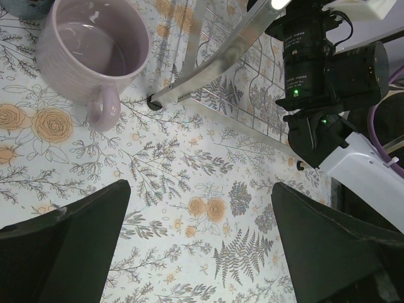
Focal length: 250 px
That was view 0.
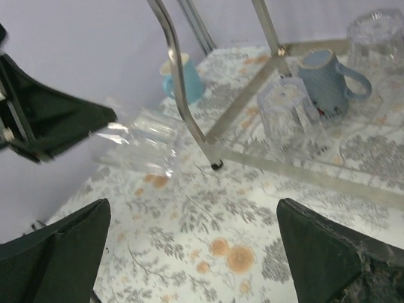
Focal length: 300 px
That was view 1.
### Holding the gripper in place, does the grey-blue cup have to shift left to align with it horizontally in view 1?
yes

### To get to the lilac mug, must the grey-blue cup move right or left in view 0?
right

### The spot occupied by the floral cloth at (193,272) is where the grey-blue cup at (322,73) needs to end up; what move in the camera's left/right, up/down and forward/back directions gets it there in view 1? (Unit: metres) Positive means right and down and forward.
-0.171, +0.279, +0.041

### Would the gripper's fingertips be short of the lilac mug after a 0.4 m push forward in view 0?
no

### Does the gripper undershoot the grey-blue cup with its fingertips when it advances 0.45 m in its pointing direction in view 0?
no

